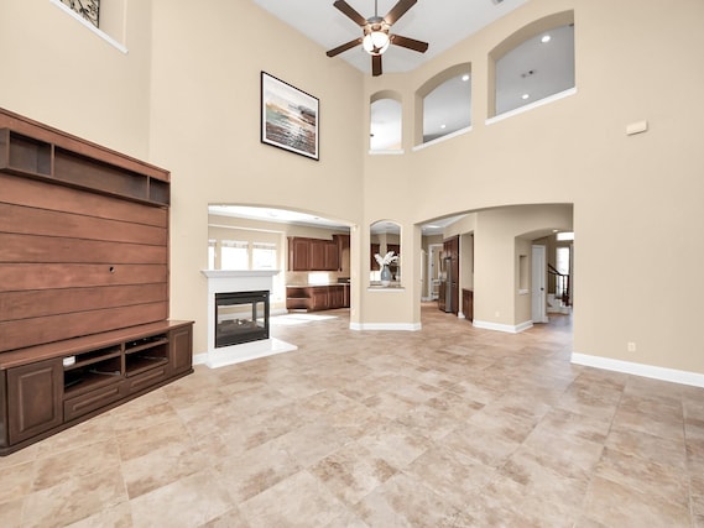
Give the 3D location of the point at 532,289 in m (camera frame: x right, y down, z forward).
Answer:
(4.68, 0.67, 7.90)

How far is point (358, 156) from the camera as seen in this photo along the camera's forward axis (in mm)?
6914

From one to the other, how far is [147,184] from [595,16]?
637 cm

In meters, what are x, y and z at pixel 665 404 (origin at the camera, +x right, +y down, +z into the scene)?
(3.14, 1.41, 3.00)

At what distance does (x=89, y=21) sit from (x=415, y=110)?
5380mm

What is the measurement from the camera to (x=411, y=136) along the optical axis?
6816mm

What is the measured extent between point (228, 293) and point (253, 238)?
16.3ft

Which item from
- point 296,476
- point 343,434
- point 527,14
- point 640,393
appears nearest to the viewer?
point 296,476

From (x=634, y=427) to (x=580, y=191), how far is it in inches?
122

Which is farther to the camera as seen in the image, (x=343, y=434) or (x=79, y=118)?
(x=79, y=118)

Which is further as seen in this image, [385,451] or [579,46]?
[579,46]

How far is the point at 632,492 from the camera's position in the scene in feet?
5.96

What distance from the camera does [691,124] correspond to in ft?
11.5

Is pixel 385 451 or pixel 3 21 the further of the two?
pixel 3 21

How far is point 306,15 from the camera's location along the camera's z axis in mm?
5456

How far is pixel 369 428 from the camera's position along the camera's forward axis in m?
2.63

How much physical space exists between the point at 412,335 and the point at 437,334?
0.56 meters

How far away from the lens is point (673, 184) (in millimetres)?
3606

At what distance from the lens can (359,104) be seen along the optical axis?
6.98m

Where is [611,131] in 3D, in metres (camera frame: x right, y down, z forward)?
(3.48, -1.77, 4.04)

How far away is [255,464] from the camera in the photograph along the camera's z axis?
86.2 inches

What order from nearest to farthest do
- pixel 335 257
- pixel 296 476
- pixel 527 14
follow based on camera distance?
pixel 296 476 → pixel 527 14 → pixel 335 257

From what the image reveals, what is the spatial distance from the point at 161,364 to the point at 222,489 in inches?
88.5
